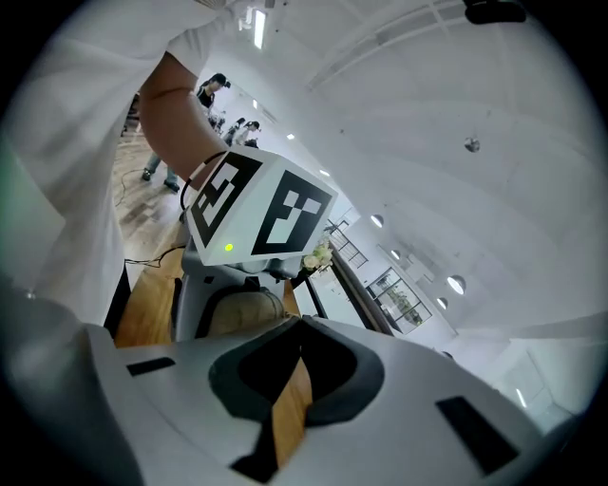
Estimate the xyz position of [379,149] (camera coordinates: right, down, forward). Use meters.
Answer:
(1.842, -2.311, 2.841)

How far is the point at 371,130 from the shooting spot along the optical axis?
2.53m

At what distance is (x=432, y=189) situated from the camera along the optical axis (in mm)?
2512

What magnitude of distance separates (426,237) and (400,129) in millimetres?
3322

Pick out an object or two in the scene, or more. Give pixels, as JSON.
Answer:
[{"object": "case", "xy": [241, 311]}]

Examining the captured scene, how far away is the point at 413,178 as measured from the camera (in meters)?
2.78

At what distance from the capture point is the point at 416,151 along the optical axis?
217.8 centimetres

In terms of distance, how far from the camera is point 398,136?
2.21 metres

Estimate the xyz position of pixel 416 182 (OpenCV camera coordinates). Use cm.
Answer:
(275.3, -152.9, 279.4)

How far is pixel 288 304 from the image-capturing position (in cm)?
60.3

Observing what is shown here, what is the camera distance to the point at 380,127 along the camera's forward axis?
232.8cm

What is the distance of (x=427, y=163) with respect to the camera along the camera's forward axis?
7.123ft
